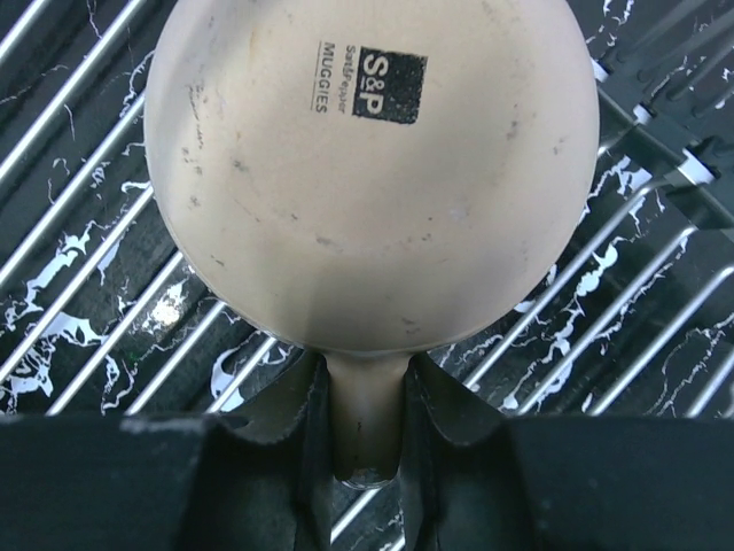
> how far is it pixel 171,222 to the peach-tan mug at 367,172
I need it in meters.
~0.038 m
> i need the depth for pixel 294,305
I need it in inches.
Depth: 3.2 in.
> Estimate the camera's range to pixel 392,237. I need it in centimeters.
It's roughly 7.2 cm from the lens.
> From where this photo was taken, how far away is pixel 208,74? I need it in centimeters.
6.9 cm.
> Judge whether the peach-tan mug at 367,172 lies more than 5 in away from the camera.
Nope
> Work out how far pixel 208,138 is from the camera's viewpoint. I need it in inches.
2.8 in.
